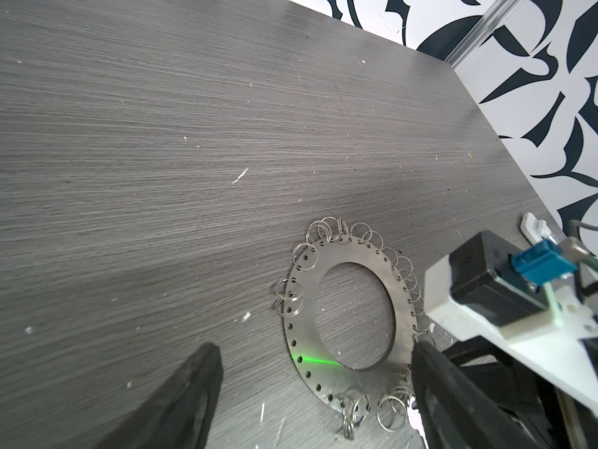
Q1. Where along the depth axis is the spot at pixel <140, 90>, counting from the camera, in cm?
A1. about 23.0 cm

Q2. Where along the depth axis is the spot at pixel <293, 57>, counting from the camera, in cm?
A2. about 35.5 cm

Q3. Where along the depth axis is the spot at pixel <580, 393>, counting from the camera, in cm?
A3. about 11.2 cm

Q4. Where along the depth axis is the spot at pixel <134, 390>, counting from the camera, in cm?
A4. about 15.1 cm

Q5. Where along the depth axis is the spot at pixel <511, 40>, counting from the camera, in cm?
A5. about 58.9 cm

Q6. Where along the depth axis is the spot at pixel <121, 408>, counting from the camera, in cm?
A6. about 14.6 cm

